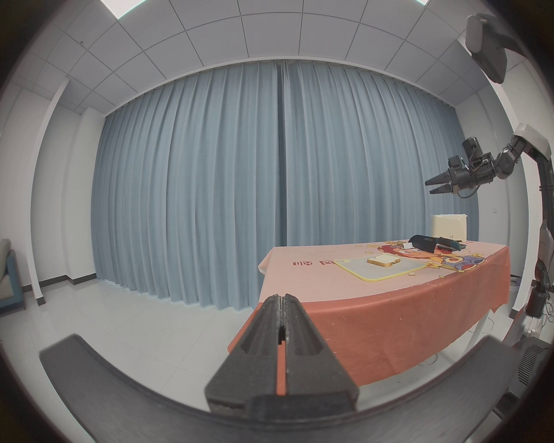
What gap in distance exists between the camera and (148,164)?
1233mm

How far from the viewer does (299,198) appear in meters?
1.25

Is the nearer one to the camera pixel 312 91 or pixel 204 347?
pixel 204 347

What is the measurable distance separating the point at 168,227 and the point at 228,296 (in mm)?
902

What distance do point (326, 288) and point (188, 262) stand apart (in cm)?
138.5

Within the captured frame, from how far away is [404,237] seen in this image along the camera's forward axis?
1.21m

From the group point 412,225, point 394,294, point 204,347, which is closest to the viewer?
point 394,294

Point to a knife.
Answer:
(431, 242)

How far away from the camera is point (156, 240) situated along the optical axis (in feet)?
4.18

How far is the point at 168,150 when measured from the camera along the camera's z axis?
1232 millimetres

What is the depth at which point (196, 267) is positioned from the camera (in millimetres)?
1261

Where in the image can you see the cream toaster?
[449,226]

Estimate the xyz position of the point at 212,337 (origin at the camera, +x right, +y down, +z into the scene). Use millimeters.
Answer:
(-477, 870, 894)

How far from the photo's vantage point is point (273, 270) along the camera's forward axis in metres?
0.44

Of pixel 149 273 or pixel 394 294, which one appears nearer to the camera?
pixel 394 294

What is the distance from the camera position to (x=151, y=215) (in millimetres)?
1259

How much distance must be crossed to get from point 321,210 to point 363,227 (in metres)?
0.41

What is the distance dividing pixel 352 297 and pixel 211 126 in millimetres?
1654

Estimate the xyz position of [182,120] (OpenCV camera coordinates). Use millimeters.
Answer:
(-1000, -1073, 1238)
